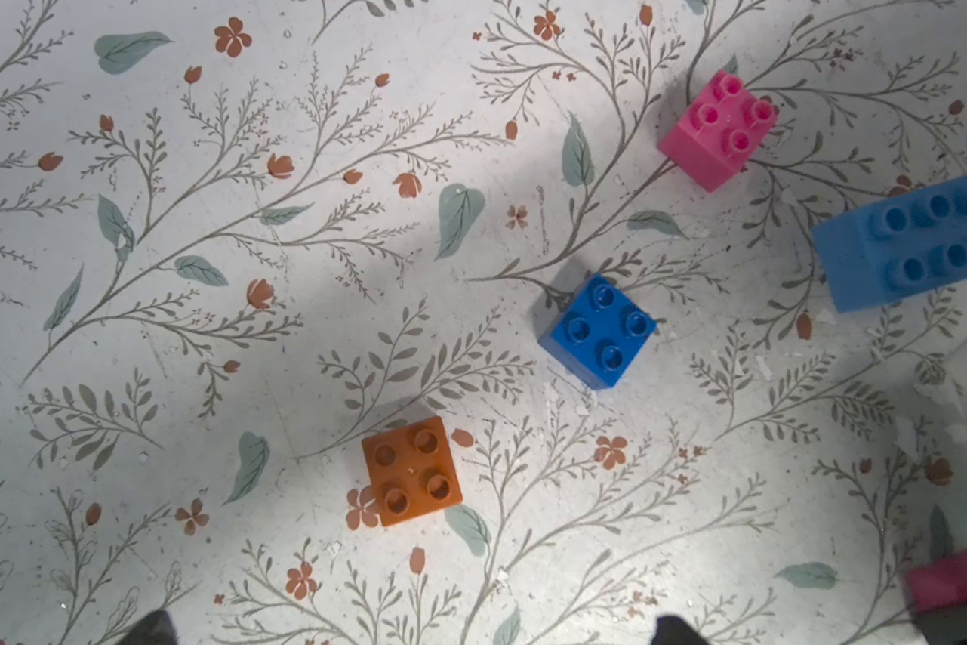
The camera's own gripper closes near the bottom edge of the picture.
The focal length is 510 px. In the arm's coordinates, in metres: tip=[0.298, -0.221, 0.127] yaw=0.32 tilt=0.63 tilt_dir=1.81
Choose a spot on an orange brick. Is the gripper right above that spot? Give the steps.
Orange brick: at (412, 470)
Where the gripper would land: (415, 534)
Offset right in the image ≈ -0.001 m
Offset up in the image ≈ 0.025 m
Image right, in the arm's axes = (cos(yaw), sin(yaw)) = (cos(0.32), sin(0.32)) = (0.949, 0.315)
Image up, in the arm's axes = (-sin(yaw), cos(yaw)) = (-0.315, 0.949)
Move = offset right × image right + offset up × image up = -0.001 × (0.949, 0.315) + 0.025 × (-0.315, 0.949) = (-0.009, 0.023) m
Target = tip + move = (0.298, -0.221) + (-0.009, 0.023) = (0.289, -0.198) m
Length of the move = √((-0.009)² + 0.023²) = 0.025 m
Lined up (within 0.02 m)? 0.025 ≥ 0.02, so no
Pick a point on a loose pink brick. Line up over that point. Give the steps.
Loose pink brick: at (719, 128)
Where the gripper would land: (415, 534)
Offset right in the image ≈ 0.127 m
Offset up in the image ≈ 0.154 m
Image right, in the arm's axes = (cos(yaw), sin(yaw)) = (cos(0.32), sin(0.32)) = (0.949, 0.315)
Image up, in the arm's axes = (-sin(yaw), cos(yaw)) = (-0.315, 0.949)
Move = offset right × image right + offset up × image up = 0.127 × (0.949, 0.315) + 0.154 × (-0.315, 0.949) = (0.072, 0.186) m
Target = tip + move = (0.298, -0.221) + (0.072, 0.186) = (0.370, -0.035) m
Length of the move = √(0.072² + 0.186²) = 0.199 m
Already lined up (within 0.02 m)? 0.199 ≥ 0.02, so no
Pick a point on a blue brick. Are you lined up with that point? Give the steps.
Blue brick: at (598, 329)
Where the gripper would land: (415, 534)
Offset right in the image ≈ 0.072 m
Offset up in the image ≈ 0.074 m
Image right, in the arm's axes = (cos(yaw), sin(yaw)) = (cos(0.32), sin(0.32)) = (0.949, 0.315)
Image up, in the arm's axes = (-sin(yaw), cos(yaw)) = (-0.315, 0.949)
Move = offset right × image right + offset up × image up = 0.072 × (0.949, 0.315) + 0.074 × (-0.315, 0.949) = (0.045, 0.093) m
Target = tip + move = (0.298, -0.221) + (0.045, 0.093) = (0.343, -0.128) m
Length of the move = √(0.045² + 0.093²) = 0.103 m
Lined up (within 0.02 m)? 0.103 ≥ 0.02, so no
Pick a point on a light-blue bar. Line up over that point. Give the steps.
Light-blue bar: at (937, 238)
Where the gripper would land: (415, 534)
Offset right in the image ≈ 0.172 m
Offset up in the image ≈ 0.095 m
Image right, in the arm's axes = (cos(yaw), sin(yaw)) = (cos(0.32), sin(0.32)) = (0.949, 0.315)
Image up, in the arm's axes = (-sin(yaw), cos(yaw)) = (-0.315, 0.949)
Move = offset right × image right + offset up × image up = 0.172 × (0.949, 0.315) + 0.095 × (-0.315, 0.949) = (0.133, 0.144) m
Target = tip + move = (0.298, -0.221) + (0.133, 0.144) = (0.431, -0.077) m
Length of the move = √(0.133² + 0.144²) = 0.196 m
Already lined up (within 0.02 m)? 0.196 ≥ 0.02, so no
